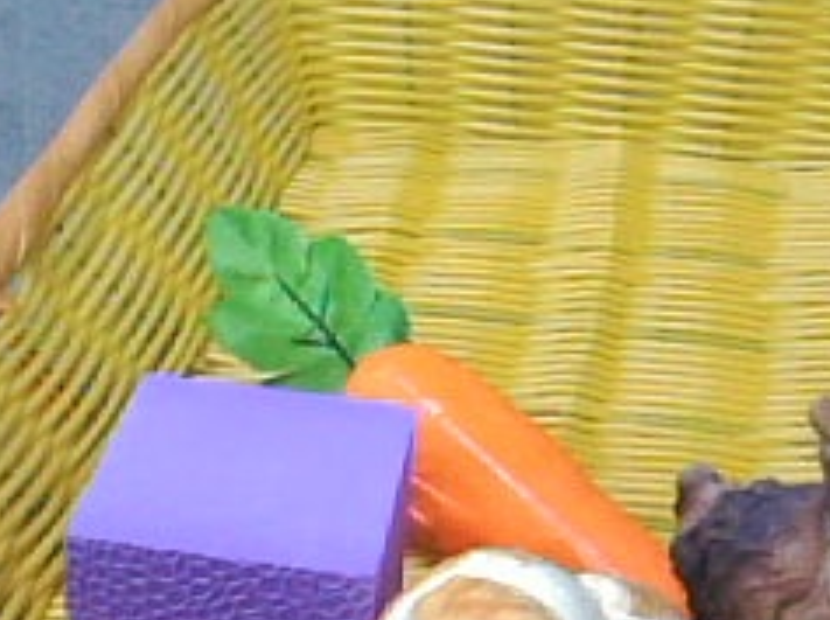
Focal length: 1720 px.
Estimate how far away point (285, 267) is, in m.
0.435
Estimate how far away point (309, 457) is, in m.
0.342
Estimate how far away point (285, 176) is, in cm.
58.1
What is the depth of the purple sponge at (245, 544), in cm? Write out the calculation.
Actual span ~ 6.2 cm
Opposite edges: (71, 521), (401, 565)
Span in the image = sqrt((401 - 71)**2 + (565 - 521)**2) = 333 px
Depth = focal length * actual span / span in the image = 1720 * 6.2 / 333 = 32.0 cm
